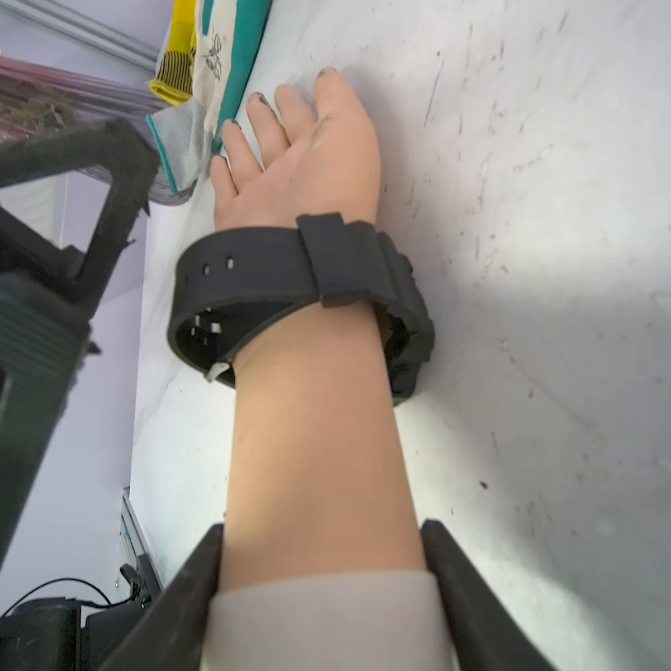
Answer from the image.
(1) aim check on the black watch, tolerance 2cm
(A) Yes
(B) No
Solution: (B)
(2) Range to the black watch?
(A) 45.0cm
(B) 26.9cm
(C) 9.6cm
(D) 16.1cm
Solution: (C)
